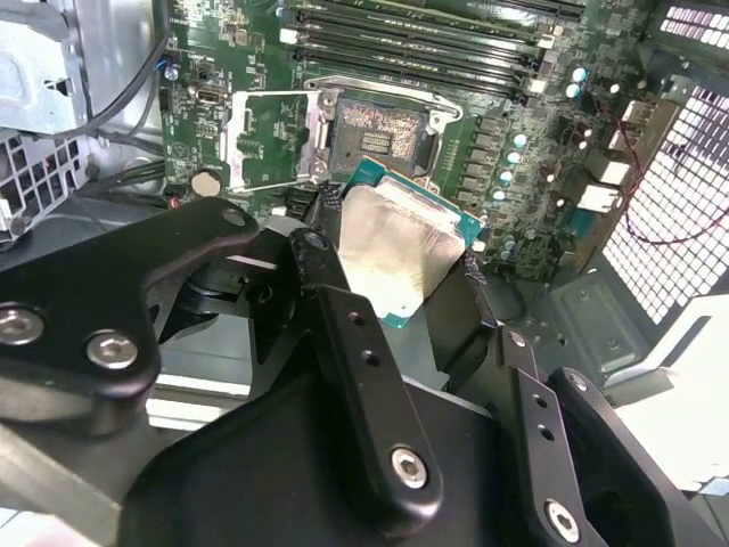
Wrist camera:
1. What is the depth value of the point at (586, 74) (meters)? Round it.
0.27 m
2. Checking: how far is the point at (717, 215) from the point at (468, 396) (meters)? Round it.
0.19 m
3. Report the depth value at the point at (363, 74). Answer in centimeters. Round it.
28 cm
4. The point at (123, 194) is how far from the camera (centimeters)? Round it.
35 cm
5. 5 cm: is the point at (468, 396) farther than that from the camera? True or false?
true
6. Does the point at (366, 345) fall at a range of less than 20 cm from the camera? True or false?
true
